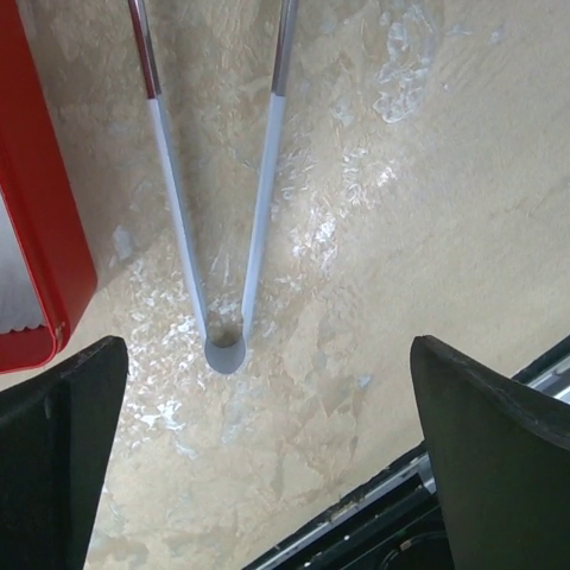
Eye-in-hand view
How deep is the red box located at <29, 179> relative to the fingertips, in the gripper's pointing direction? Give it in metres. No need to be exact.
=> ~0.06 m
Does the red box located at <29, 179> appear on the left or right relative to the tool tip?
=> left
